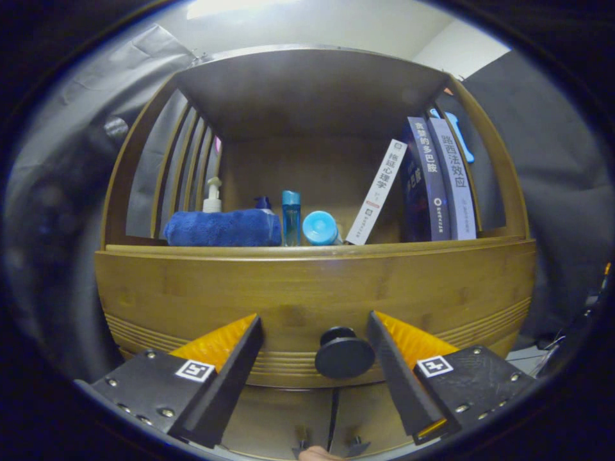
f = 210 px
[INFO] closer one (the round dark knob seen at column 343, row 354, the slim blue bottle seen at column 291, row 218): the round dark knob
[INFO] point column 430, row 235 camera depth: 0.291 m
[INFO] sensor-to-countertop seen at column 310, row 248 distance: 0.162 m
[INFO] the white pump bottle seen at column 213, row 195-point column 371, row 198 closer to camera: point column 371, row 198
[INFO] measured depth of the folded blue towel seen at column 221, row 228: 0.260 m
